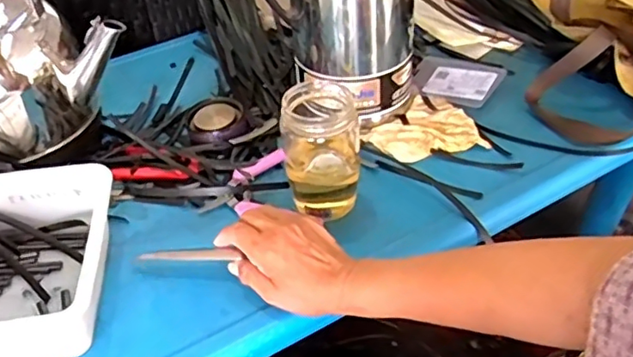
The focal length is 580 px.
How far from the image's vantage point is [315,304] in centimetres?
51.5

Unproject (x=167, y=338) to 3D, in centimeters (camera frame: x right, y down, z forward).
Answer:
(-14.0, 14.9, 53.5)

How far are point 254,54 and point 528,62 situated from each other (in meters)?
0.383

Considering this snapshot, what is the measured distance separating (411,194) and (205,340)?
273 mm

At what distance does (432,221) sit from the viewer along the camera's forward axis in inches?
24.55

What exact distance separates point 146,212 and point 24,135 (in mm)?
187

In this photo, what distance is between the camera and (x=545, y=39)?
0.809 metres

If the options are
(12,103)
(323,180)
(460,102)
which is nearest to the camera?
(323,180)

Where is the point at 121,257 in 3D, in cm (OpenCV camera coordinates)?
(-20.5, 8.3, 60.4)

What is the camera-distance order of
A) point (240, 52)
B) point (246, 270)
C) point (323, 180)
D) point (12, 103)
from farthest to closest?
point (240, 52) > point (12, 103) > point (323, 180) > point (246, 270)

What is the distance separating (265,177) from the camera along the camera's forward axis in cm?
67.5

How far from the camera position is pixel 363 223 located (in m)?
0.642

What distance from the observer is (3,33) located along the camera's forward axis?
0.683 meters

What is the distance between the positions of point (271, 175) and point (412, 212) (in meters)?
0.166

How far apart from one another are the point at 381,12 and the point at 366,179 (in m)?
0.201

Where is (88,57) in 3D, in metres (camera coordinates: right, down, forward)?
(-0.268, -0.142, 0.676)

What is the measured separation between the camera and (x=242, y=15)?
2.891ft

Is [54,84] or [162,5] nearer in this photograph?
[54,84]

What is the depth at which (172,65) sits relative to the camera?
2.935 ft

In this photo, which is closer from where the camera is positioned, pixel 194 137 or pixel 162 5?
pixel 194 137

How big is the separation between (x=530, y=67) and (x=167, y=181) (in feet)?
1.647

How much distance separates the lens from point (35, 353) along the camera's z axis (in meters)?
0.510

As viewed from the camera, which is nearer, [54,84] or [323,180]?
[323,180]
